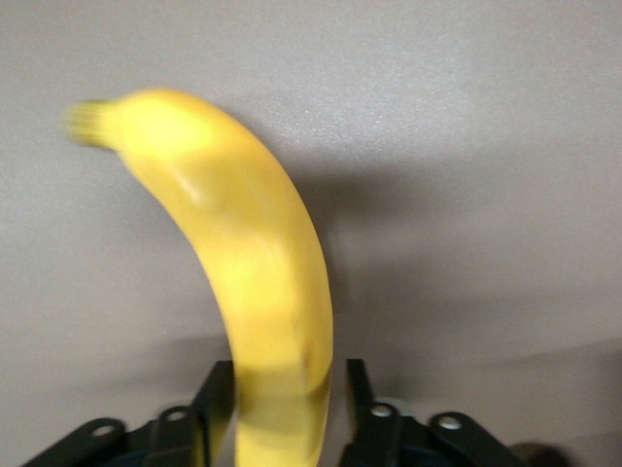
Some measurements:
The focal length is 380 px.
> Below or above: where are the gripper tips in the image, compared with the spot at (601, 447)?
above
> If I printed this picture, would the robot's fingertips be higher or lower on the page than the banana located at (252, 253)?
lower
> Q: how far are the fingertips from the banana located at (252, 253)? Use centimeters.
7.5 cm
